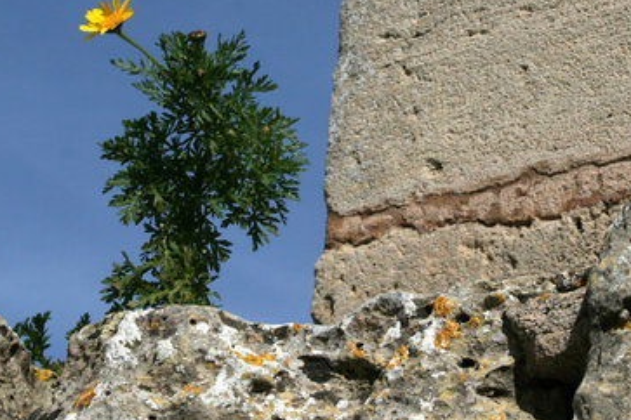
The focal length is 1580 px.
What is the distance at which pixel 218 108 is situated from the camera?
169 inches

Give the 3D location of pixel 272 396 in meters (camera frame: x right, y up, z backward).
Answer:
(-0.08, -0.36, -3.09)

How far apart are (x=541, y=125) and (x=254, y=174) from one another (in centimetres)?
85

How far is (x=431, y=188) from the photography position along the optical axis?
13.1 feet

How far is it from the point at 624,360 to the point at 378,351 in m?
0.65

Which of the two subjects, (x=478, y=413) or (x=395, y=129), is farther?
(x=395, y=129)

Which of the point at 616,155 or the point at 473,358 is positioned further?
the point at 616,155

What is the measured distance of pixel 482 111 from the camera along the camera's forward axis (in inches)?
156

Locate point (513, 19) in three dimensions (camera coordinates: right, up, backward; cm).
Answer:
(50, 48, -400)

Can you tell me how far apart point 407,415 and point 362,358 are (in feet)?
0.67

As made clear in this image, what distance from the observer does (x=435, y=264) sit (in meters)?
3.93

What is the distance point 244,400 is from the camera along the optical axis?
3083 mm

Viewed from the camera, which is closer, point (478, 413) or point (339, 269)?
point (478, 413)

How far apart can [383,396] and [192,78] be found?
155 centimetres

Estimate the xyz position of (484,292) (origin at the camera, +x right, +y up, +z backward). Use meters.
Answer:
(0.33, -0.16, -3.14)

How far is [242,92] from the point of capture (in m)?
4.33

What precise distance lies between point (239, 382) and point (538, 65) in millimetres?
1262

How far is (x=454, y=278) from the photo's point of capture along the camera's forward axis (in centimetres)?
388

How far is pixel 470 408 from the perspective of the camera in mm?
2917

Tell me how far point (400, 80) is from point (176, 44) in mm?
638

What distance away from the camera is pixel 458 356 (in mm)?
3019
